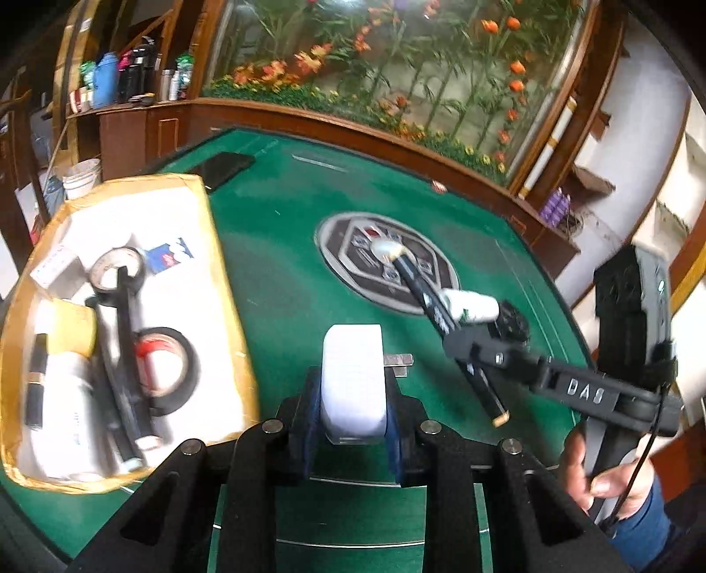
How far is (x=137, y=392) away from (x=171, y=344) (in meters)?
0.045

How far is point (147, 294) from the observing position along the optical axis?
18.2cm

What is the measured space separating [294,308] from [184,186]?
0.199m

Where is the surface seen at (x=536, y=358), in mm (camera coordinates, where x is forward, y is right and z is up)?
(112, 96, -27)

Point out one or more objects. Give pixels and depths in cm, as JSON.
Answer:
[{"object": "yellow box", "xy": [220, 264], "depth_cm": 17.1}, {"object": "white charger", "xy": [353, 378], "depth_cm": 10.3}]

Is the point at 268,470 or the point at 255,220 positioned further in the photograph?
the point at 255,220

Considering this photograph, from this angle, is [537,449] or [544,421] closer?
[537,449]

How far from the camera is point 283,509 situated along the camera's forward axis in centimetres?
12.3

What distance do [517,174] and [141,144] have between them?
2016mm

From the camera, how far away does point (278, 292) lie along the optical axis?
0.775ft

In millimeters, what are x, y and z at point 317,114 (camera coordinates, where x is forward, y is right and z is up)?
(1025, -143, 881)

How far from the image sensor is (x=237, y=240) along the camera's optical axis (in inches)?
10.43

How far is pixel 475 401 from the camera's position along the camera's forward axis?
21.9 cm

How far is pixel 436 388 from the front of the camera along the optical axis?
217 mm

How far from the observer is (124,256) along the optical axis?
0.586 ft

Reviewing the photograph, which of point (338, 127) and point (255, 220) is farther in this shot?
point (338, 127)

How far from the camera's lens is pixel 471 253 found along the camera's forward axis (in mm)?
427

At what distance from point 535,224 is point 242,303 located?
1553 mm
